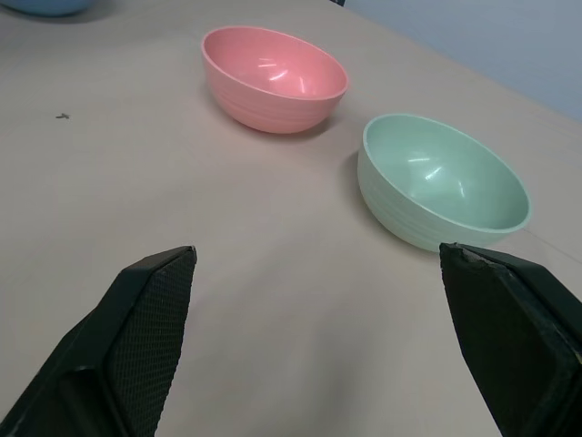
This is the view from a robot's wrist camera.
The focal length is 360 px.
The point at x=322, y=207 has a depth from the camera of 0.28 m.
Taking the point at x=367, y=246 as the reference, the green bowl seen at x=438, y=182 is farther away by 0.05 m.
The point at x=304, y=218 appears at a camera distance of 0.26 m.
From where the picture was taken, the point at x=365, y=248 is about 0.26 m away.
